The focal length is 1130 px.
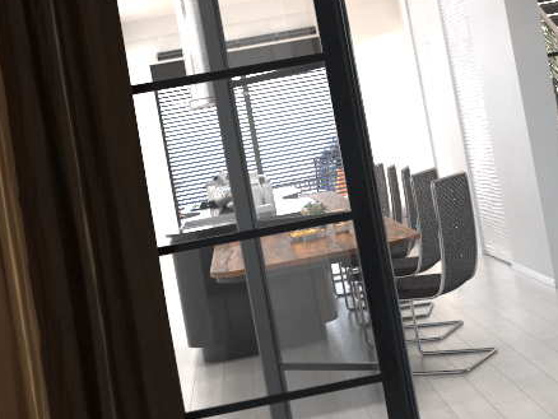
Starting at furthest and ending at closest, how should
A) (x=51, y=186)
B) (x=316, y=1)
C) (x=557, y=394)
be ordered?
(x=557, y=394)
(x=316, y=1)
(x=51, y=186)

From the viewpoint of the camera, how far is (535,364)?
582 cm

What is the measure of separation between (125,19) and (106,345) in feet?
3.36

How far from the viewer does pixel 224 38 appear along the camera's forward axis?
3.56 metres

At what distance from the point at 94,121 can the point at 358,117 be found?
85 centimetres

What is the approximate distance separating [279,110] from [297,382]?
2.83ft

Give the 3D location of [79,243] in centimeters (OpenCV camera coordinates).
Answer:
(-55, 9, 321)

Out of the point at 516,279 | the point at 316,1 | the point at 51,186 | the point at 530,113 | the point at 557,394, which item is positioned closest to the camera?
the point at 51,186

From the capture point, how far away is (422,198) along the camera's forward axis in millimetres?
6948

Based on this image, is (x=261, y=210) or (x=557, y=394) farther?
(x=557, y=394)

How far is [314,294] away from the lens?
3.62m

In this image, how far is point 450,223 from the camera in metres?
6.01

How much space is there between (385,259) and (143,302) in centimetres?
83

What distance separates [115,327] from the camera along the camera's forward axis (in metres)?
3.26

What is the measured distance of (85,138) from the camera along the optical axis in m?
3.24

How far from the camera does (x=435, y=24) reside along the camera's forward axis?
34.0 feet

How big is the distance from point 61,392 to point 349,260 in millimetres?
966

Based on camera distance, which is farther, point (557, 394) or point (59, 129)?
point (557, 394)

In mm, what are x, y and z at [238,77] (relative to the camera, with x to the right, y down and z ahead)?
(-127, -420, 3569)

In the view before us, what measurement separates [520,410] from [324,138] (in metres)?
2.06

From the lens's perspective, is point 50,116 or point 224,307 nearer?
point 50,116

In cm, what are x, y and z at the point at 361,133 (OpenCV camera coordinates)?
(26, -24, 358)

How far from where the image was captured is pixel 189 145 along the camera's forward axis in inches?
141
